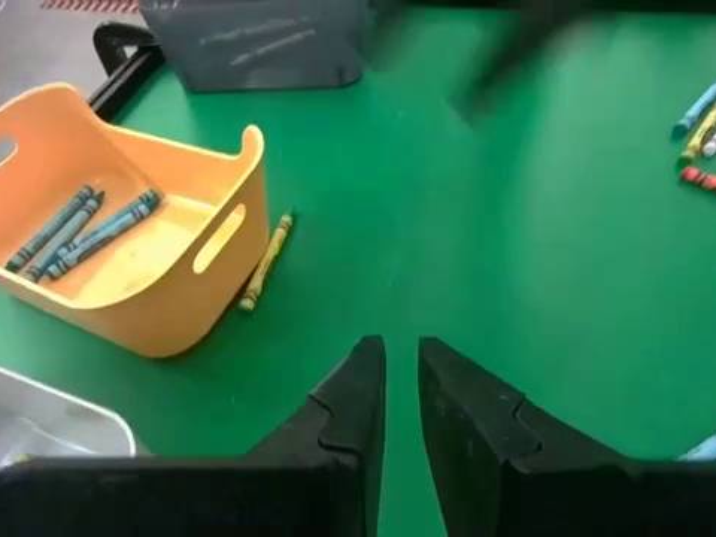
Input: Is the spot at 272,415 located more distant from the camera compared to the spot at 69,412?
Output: yes
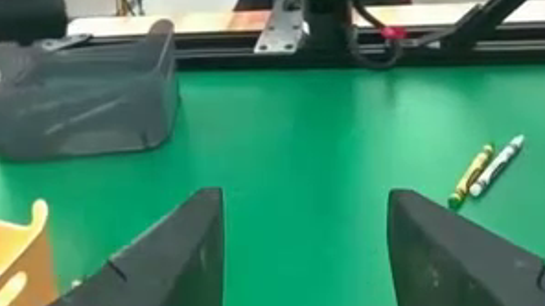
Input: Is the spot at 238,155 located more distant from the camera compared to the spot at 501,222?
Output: yes
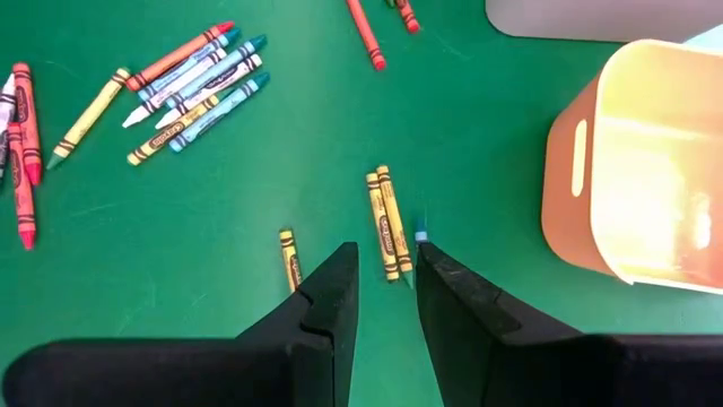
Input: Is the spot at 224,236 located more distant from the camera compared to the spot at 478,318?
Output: yes
